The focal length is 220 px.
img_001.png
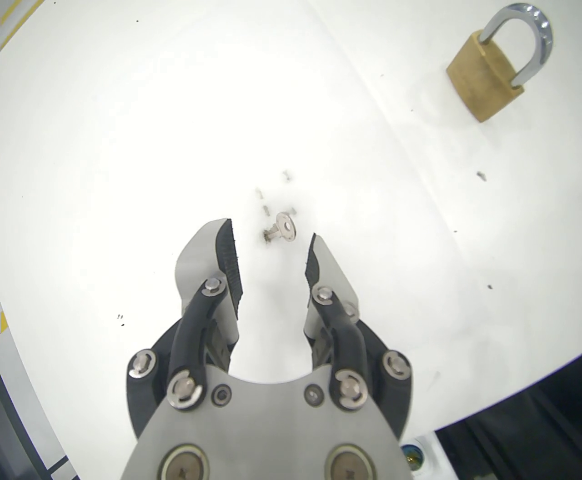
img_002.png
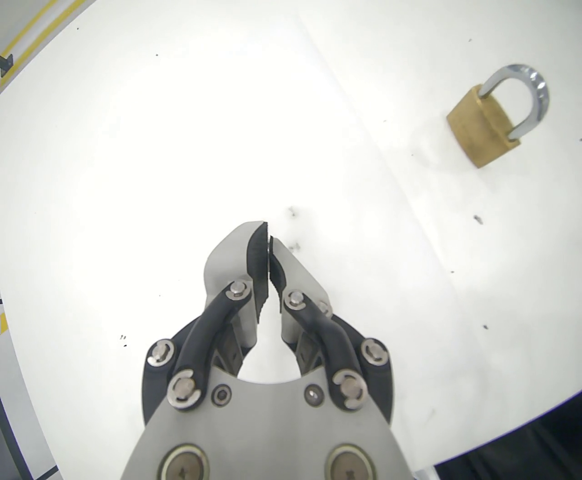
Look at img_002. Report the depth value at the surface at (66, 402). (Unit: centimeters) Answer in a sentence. The depth of the surface at (66, 402) is 20.0 cm.
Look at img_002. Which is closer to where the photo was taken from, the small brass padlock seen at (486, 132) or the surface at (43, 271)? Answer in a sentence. Of the small brass padlock seen at (486, 132) and the surface at (43, 271), the lower depth value goes to the small brass padlock seen at (486, 132).
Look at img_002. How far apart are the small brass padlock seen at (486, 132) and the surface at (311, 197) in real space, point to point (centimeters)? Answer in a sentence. The 3D distance between the small brass padlock seen at (486, 132) and the surface at (311, 197) comes to 11.7 cm.
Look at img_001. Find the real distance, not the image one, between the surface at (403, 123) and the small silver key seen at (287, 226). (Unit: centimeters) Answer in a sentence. The vector from the surface at (403, 123) to the small silver key seen at (287, 226) has a length of 10.7 cm.
